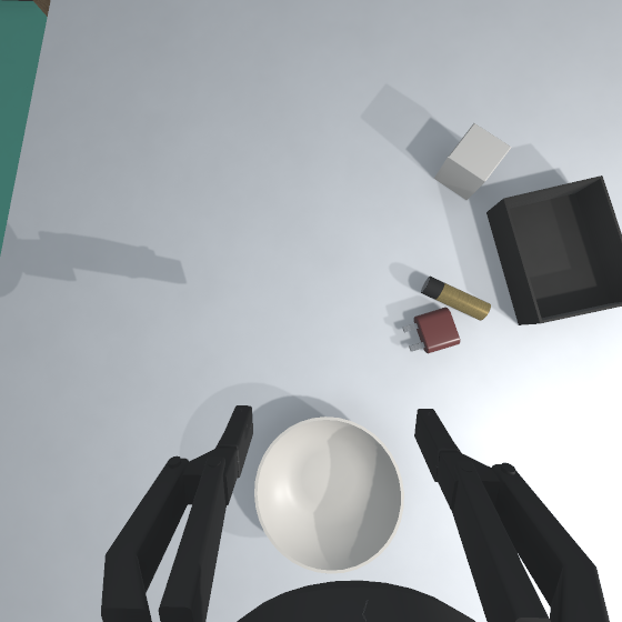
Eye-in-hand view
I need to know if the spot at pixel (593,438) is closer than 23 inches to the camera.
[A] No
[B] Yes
B
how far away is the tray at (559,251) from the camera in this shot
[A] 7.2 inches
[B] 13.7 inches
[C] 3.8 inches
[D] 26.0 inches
B
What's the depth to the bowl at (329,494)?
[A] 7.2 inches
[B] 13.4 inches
B
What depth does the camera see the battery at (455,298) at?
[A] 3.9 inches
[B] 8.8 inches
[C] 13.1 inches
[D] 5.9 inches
C
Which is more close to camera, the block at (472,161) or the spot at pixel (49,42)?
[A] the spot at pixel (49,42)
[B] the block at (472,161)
B
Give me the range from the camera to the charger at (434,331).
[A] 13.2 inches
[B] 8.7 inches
A
